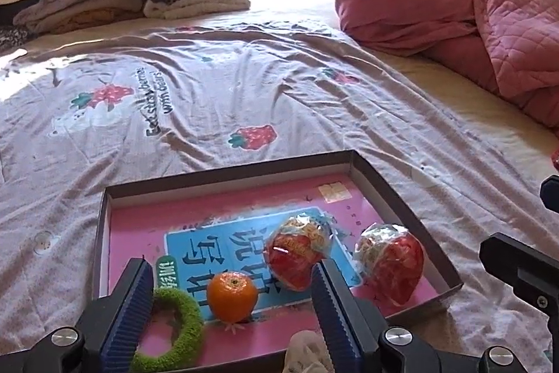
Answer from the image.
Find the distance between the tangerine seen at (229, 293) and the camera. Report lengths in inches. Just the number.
10.5
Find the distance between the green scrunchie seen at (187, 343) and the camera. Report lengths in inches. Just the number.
9.4
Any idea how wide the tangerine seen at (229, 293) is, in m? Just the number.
0.039
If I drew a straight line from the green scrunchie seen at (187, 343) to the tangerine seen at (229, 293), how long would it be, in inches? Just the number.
2.0
